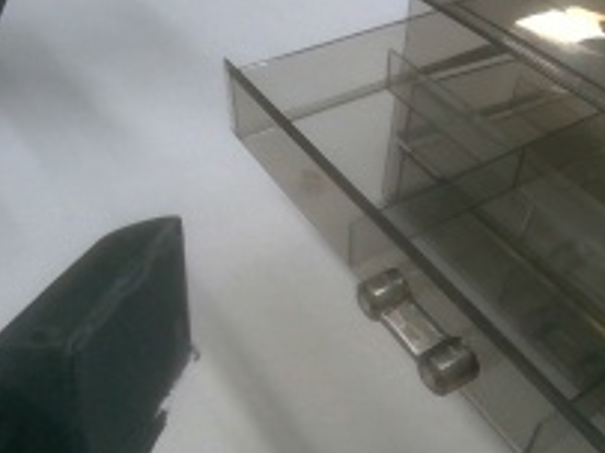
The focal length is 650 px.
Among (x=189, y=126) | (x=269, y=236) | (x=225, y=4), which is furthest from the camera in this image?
(x=225, y=4)

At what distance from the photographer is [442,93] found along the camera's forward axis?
0.809ft

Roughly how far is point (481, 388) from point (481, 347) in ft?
0.044

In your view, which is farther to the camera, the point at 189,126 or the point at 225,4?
the point at 225,4

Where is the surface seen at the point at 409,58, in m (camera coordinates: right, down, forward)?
(0.043, -0.067, 0.253)

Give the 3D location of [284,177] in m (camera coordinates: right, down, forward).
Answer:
(-0.005, -0.016, 0.208)

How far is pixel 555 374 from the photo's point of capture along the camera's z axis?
23.9 centimetres

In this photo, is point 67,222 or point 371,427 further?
point 67,222

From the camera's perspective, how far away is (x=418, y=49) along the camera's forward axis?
249 mm

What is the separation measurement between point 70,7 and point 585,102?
1.207ft

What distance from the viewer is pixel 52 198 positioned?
12.09 inches

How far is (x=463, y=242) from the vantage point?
26.4 centimetres

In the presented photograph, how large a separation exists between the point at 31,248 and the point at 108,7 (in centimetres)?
23.2

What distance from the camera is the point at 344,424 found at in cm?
22.6

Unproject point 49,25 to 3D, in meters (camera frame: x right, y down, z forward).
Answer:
(-0.162, -0.130, 0.428)

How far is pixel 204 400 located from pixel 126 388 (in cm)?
16.2

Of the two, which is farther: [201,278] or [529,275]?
[201,278]

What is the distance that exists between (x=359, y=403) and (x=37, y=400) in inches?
7.01

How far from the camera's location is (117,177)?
1.048 feet

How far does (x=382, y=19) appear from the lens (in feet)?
1.508

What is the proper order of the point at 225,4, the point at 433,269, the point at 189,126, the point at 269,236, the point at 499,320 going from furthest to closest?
the point at 225,4, the point at 189,126, the point at 269,236, the point at 499,320, the point at 433,269

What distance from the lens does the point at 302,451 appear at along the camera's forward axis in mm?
218

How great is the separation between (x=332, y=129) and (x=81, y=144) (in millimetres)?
153
